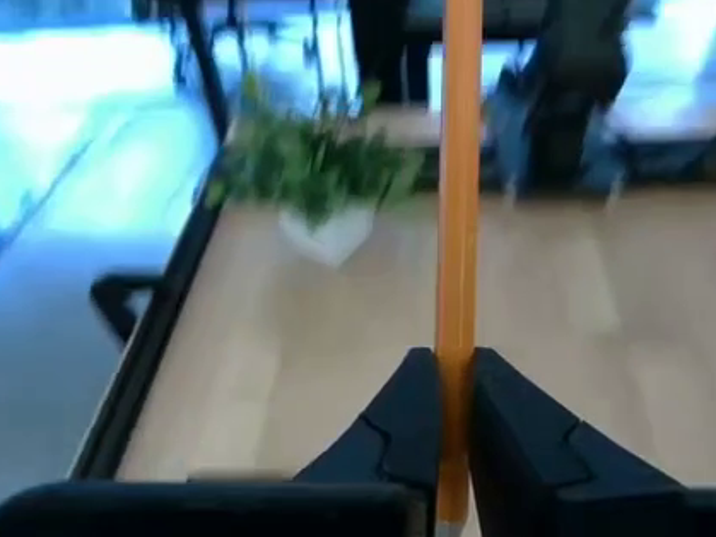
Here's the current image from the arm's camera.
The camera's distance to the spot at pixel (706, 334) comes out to 16.9 inches.
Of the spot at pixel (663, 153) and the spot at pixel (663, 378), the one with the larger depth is the spot at pixel (663, 153).
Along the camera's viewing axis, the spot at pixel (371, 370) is 17.4 inches out.
